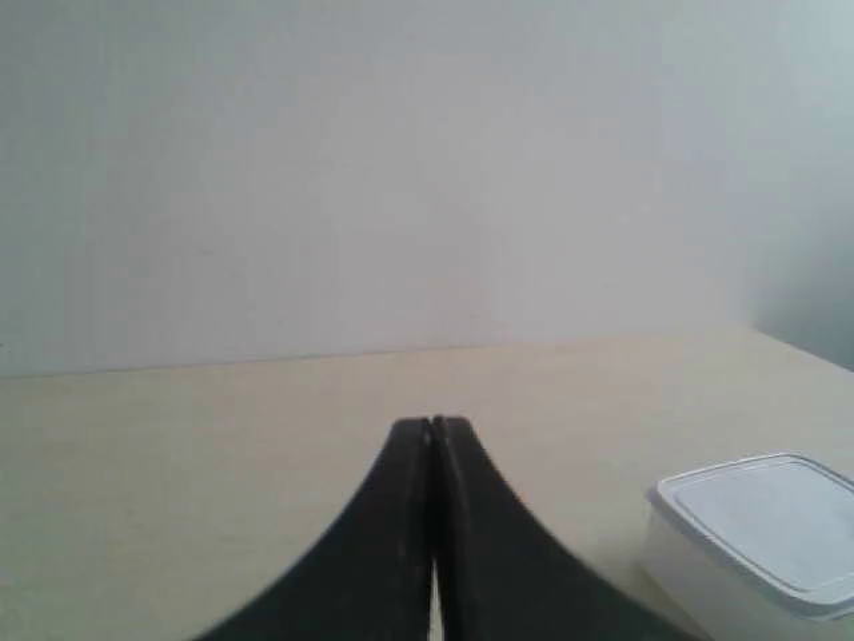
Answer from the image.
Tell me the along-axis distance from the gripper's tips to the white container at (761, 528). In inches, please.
Still 9.9 in.
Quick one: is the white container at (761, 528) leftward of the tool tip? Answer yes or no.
No.
